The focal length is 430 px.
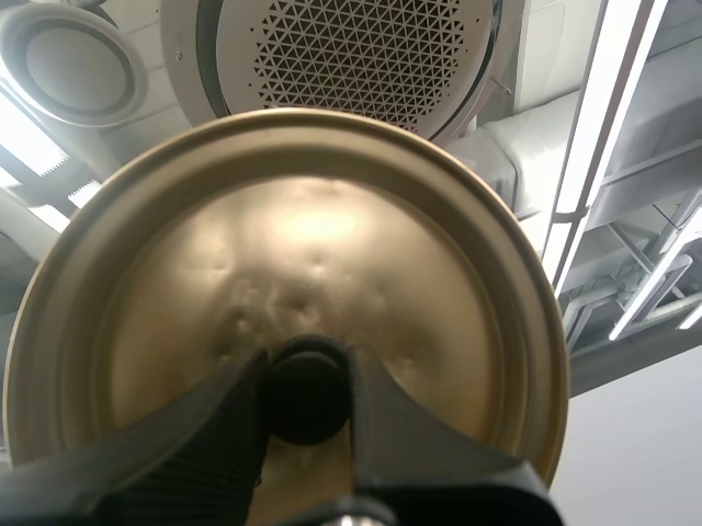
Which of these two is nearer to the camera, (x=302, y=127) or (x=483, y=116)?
(x=302, y=127)

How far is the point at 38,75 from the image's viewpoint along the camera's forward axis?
0.988 meters

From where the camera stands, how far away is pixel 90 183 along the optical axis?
122.4cm

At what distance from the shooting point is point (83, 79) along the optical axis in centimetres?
103.0

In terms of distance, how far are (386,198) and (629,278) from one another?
4.836 metres

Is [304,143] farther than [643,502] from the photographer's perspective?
No

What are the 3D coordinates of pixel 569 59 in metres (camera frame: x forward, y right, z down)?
(2.045, 1.021, -0.980)

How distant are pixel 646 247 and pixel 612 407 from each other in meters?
3.992

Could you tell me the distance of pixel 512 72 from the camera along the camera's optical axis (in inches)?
78.37

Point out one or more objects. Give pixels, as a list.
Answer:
- lid (286, 264)

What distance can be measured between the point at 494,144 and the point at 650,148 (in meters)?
0.862

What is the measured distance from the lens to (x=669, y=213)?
10.726 ft

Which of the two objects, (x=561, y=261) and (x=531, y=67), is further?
(x=561, y=261)

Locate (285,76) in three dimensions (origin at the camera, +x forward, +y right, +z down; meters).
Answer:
(1.097, -0.189, -0.480)

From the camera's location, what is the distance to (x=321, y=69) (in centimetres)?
111.7

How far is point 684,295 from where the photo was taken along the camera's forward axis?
4568mm

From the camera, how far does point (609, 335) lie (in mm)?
4704

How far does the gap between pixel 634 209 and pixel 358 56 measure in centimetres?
225.3
